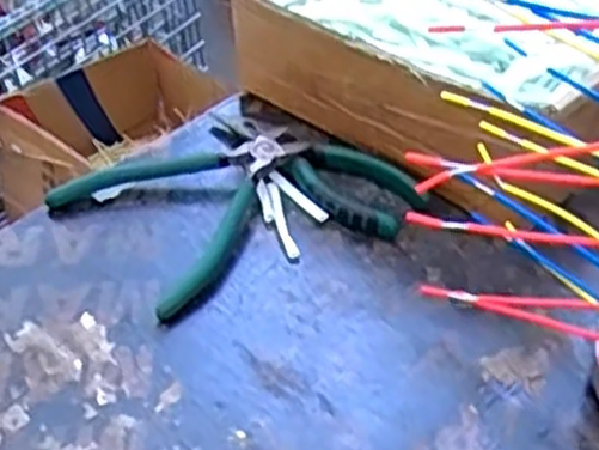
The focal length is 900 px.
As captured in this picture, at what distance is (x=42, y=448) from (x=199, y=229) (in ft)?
0.51

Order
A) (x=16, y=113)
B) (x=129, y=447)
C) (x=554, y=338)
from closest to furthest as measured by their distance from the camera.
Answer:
1. (x=129, y=447)
2. (x=554, y=338)
3. (x=16, y=113)

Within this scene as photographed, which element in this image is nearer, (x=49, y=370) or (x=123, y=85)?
(x=49, y=370)

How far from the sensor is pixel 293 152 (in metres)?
0.54

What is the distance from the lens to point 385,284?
0.49 m

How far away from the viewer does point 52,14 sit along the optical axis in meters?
1.17

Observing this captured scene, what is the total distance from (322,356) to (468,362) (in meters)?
0.07

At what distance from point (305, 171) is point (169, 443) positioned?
18.9 cm

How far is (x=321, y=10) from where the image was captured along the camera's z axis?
22.17 inches

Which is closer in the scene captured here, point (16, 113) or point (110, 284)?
point (110, 284)

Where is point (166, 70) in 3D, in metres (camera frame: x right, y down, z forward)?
(-0.176, -0.206, 1.195)

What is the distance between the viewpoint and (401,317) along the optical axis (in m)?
0.47

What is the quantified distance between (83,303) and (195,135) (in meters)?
0.15

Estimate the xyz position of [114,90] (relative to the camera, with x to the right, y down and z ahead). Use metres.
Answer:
(-0.240, -0.175, 1.173)

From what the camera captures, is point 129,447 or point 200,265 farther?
point 200,265

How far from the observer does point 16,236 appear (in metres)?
0.52

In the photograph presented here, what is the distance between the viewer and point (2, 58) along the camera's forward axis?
3.721 ft

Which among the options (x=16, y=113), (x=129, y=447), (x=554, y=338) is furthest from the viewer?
(x=16, y=113)

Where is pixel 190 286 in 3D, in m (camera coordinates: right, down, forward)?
(-0.058, 0.033, 0.483)

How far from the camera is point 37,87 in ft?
3.65

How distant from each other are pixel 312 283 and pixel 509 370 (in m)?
0.11

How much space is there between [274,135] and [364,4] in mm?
99

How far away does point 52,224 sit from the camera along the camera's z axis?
52.5 cm
